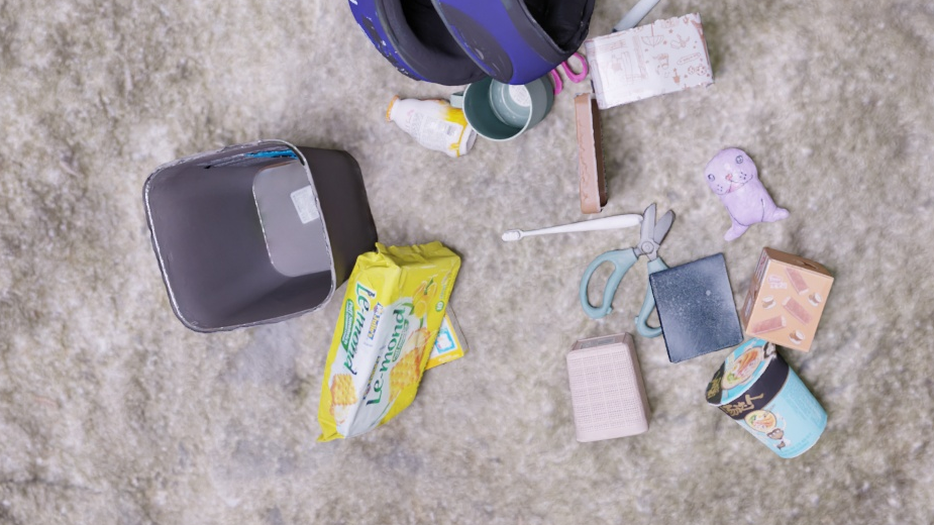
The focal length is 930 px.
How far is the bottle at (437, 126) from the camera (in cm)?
114.0
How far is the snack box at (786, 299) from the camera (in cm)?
110.4
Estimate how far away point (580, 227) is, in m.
1.148
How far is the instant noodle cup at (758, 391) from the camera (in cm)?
112.2
